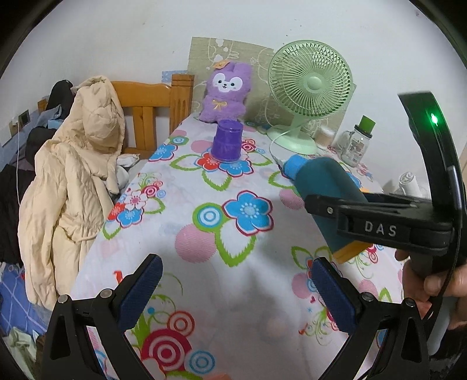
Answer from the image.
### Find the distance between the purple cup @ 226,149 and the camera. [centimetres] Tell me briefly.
Relative to the camera, the purple cup @ 226,149 sits at a depth of 35 centimetres.

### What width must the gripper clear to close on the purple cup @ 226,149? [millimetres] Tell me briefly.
The purple cup @ 226,149 is approximately 58 millimetres in width.

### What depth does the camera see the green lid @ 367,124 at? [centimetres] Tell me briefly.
The distance between the lens and the green lid @ 367,124 is 43 centimetres.

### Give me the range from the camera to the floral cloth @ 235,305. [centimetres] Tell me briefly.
The floral cloth @ 235,305 has a depth from the camera of 18 centimetres.

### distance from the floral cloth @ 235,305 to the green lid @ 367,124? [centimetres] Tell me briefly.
The 3D distance between the floral cloth @ 235,305 and the green lid @ 367,124 comes to 62 centimetres.

